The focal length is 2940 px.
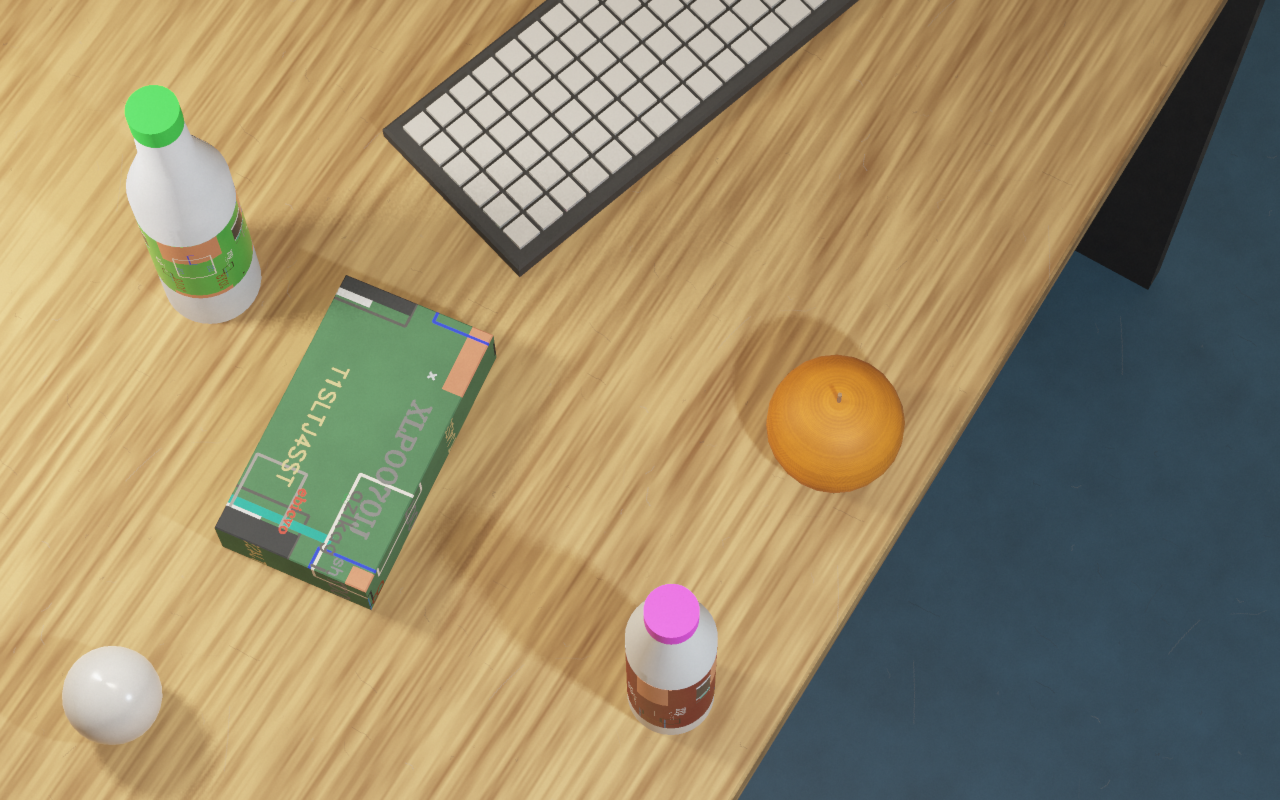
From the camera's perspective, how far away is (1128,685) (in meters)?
2.354

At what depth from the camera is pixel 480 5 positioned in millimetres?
1884

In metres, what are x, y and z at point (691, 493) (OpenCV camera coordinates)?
(0.031, 0.056, 1.764)

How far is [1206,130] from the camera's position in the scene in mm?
2200

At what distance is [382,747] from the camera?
170.9cm

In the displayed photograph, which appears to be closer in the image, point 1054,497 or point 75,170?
point 75,170

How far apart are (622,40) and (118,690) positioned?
1.702 feet

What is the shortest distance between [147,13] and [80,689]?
465 millimetres

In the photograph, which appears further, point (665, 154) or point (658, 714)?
point (665, 154)

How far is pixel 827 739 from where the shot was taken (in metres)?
2.340

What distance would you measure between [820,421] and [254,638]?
0.356 meters

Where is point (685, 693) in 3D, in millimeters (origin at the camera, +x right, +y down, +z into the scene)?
(25, 162, 1630)

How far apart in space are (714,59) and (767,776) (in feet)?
2.309

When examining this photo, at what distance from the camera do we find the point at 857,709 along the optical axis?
92.47 inches

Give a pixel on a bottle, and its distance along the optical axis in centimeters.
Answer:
(188, 212), 166.8 centimeters

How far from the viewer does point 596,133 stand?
1.832 meters

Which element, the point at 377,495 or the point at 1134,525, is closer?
the point at 377,495

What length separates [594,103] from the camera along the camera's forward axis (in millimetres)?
1839
